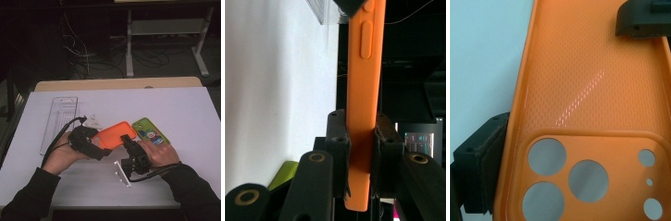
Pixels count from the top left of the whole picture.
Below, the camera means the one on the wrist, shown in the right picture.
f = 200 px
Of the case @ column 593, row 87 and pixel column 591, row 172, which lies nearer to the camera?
case @ column 593, row 87

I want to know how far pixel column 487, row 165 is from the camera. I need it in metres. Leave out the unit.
0.065

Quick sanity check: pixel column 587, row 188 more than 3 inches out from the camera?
yes

